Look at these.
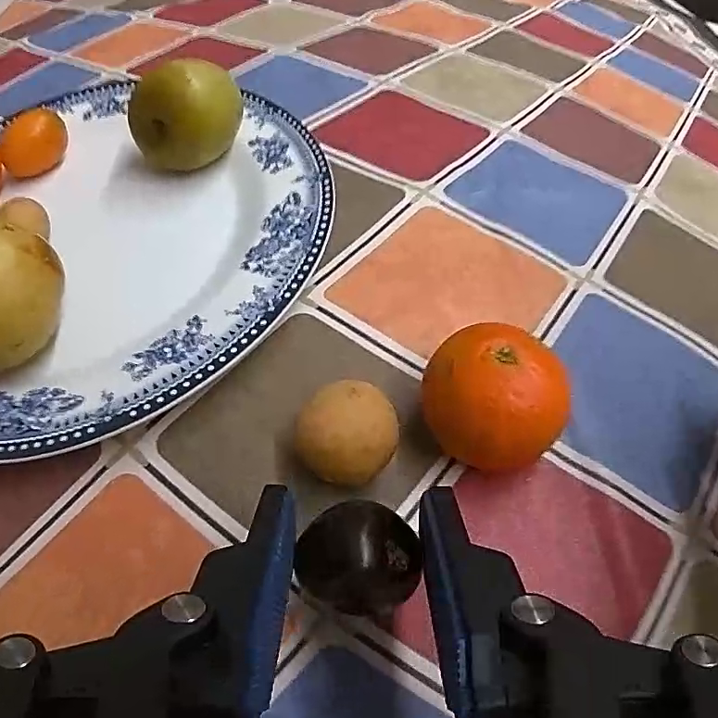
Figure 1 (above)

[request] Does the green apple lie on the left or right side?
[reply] Left
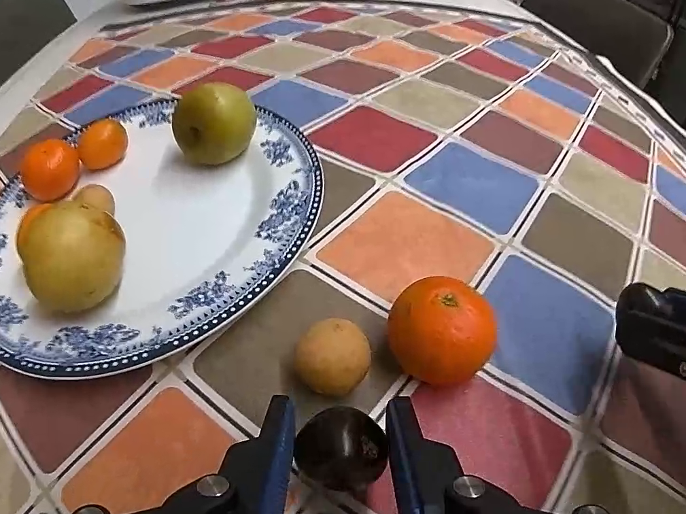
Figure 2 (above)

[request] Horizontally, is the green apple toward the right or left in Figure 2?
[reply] Left
